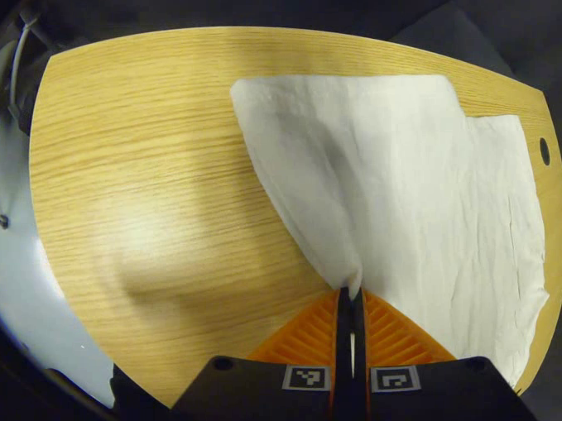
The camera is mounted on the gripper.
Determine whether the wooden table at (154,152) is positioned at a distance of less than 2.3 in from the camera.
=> no
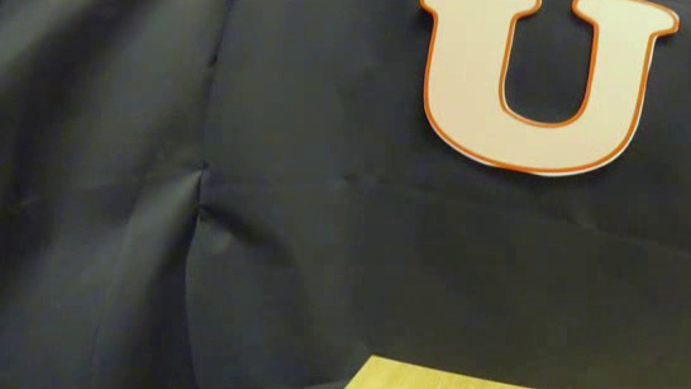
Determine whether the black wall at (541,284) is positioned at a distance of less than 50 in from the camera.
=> yes
